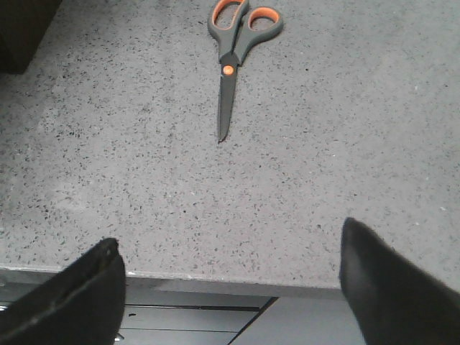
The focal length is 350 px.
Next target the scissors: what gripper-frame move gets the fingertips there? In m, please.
right: 0.005 m, up: 0.063 m, forward: 0.297 m

